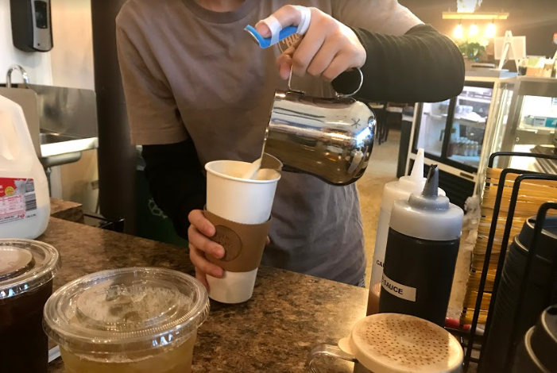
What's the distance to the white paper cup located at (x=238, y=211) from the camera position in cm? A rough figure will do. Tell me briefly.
I'd say 61 centimetres.
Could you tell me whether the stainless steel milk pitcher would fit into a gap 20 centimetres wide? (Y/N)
Y
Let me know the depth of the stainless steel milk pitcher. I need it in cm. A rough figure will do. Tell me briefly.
I'd say 62 centimetres.
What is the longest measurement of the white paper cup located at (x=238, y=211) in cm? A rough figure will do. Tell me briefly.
Somewhere around 14 centimetres.
